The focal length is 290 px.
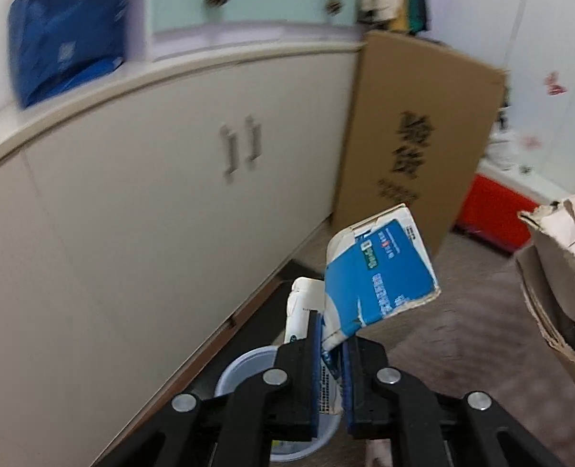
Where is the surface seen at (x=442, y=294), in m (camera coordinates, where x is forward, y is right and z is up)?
(1.013, 0.602, -0.237)

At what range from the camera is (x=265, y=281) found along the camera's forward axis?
1.007 meters

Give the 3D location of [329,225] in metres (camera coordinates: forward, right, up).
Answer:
(1.267, 0.183, 0.035)

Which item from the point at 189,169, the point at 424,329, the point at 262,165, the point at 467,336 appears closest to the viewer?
the point at 467,336

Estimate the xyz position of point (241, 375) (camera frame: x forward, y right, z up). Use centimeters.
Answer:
(58.1, -10.9, -30.5)

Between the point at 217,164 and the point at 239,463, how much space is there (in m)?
0.548

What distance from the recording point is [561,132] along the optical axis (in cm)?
90.7

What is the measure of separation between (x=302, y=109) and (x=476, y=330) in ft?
2.048

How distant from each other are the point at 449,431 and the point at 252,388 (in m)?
0.057

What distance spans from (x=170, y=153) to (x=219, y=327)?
568 mm

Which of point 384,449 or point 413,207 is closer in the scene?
point 384,449

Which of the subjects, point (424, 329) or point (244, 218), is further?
point (244, 218)

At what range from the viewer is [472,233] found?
1.208 meters

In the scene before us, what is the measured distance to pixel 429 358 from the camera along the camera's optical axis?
40.9 cm

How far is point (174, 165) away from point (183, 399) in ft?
1.478

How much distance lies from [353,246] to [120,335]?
21.21 inches

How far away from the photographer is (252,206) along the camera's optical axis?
2.365ft

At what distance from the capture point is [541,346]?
175 mm

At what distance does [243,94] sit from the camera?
514mm

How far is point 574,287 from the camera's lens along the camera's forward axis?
67 mm

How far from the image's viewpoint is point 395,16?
77.3cm

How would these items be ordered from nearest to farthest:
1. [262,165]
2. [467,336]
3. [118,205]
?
[467,336]
[118,205]
[262,165]
